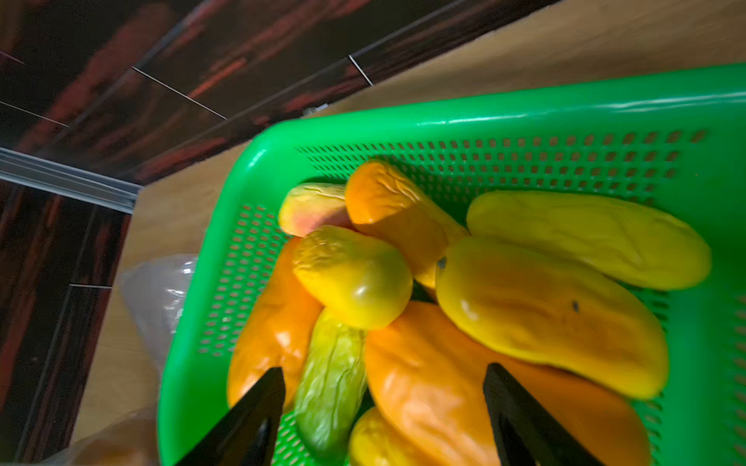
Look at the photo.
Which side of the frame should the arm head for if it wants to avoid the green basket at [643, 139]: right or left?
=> left
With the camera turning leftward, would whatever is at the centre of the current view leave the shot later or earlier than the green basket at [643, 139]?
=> later
